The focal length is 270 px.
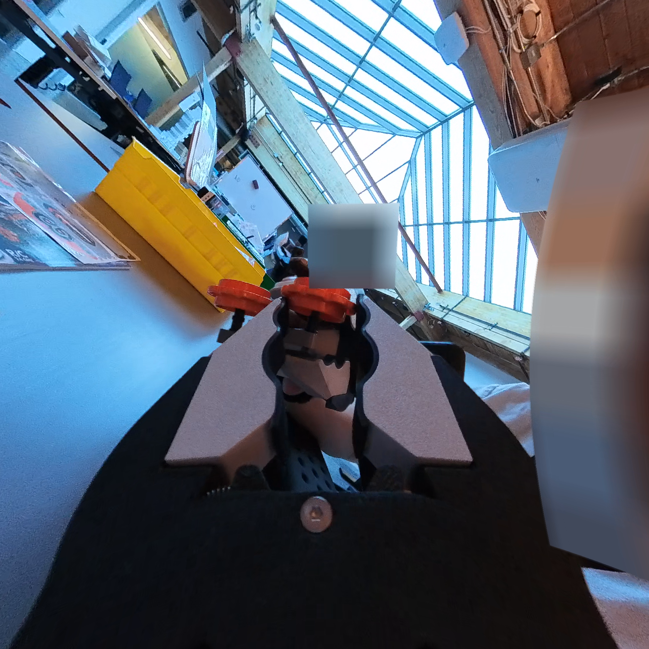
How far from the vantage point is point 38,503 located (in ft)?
0.367

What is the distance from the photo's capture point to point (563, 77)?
6.844 feet

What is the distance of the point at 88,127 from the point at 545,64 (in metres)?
2.971

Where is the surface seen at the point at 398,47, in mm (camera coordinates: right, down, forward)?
(1336, -5003, 4924)

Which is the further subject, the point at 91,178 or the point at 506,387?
the point at 91,178

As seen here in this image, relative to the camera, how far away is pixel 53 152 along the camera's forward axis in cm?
39.9

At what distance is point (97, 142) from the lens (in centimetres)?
70.1

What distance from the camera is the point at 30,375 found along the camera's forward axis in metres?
0.146

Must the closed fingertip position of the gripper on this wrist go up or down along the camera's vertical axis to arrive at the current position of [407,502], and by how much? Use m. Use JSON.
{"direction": "down", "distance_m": 0.048}

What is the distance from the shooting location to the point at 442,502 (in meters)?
0.055

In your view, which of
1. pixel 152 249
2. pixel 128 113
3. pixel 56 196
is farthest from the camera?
pixel 128 113

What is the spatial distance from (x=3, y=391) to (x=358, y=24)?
23.843ft

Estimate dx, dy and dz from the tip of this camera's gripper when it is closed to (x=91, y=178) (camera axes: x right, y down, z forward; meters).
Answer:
(-0.383, -0.225, 0.295)

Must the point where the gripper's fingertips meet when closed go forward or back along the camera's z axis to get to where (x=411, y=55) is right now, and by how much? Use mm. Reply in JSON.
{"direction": "forward", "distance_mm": 4691}

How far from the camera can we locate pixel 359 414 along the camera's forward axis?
0.073 meters

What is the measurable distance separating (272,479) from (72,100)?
5.910 meters

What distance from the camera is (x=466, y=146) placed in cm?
498.4

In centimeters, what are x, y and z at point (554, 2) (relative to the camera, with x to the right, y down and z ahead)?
(158.4, -221.5, 187.5)

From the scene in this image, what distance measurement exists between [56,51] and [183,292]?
9.357 ft

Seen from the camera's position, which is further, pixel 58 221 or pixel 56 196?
pixel 56 196

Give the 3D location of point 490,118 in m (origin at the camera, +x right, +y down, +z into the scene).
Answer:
(1.329, -1.648, 2.179)

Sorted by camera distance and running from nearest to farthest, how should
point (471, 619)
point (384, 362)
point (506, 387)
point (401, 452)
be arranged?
point (471, 619) → point (401, 452) → point (384, 362) → point (506, 387)

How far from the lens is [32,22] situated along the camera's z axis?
1.624 metres

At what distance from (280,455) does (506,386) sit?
1.147 ft

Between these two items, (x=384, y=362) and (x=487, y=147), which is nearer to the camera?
(x=384, y=362)

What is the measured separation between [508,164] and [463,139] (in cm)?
391.6

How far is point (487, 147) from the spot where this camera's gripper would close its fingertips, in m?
6.026
